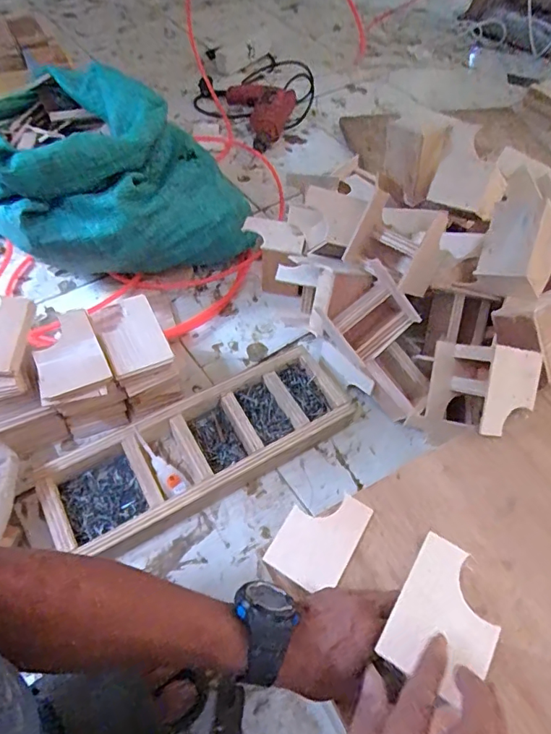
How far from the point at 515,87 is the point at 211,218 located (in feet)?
3.36

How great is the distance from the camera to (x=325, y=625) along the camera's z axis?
36.7cm

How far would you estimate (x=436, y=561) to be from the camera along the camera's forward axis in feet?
1.22

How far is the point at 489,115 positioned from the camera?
105.9 cm

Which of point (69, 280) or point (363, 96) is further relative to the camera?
point (363, 96)

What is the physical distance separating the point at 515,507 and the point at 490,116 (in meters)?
0.92

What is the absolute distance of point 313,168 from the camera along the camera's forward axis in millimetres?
1059

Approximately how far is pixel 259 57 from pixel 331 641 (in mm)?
1298

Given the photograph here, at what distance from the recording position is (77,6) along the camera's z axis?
122.6 centimetres

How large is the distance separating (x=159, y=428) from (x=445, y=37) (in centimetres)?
138.7

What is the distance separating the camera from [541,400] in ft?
1.86

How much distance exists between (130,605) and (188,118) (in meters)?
1.10

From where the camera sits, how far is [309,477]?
25.65 inches

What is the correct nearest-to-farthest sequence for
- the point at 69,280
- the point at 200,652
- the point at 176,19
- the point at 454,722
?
the point at 454,722 → the point at 200,652 → the point at 69,280 → the point at 176,19

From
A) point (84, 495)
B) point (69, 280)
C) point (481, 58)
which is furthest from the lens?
point (481, 58)

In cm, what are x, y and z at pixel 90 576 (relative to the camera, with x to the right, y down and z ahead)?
(-12.3, 14.0, 32.1)

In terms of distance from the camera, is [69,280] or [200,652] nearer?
[200,652]

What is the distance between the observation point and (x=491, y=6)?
1354 millimetres

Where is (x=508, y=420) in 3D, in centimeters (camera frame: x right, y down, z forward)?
(26.7, 6.2, 55.0)

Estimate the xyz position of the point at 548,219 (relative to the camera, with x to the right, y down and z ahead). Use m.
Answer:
(0.321, -0.173, 0.564)

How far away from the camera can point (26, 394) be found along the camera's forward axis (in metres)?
0.55

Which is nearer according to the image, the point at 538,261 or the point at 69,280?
the point at 538,261

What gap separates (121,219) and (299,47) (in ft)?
3.10
